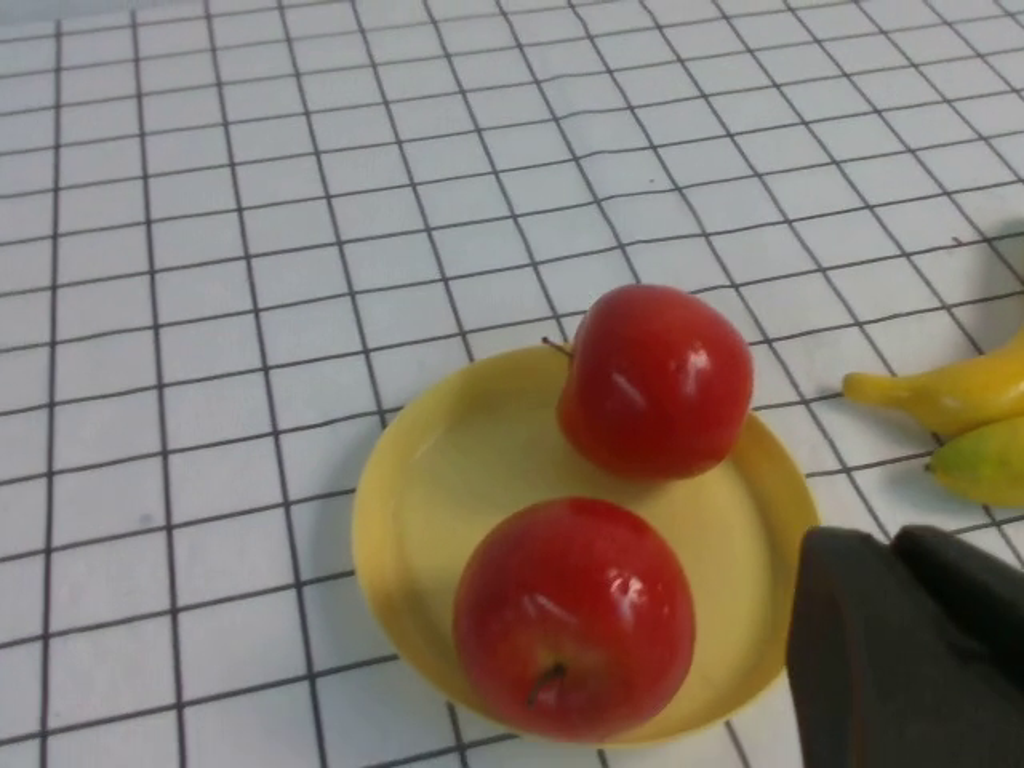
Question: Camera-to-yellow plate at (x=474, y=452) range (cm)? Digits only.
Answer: 42.6

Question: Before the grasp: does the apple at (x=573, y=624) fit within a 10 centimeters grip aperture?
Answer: yep

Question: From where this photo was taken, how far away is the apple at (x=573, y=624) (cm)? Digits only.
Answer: 29.7

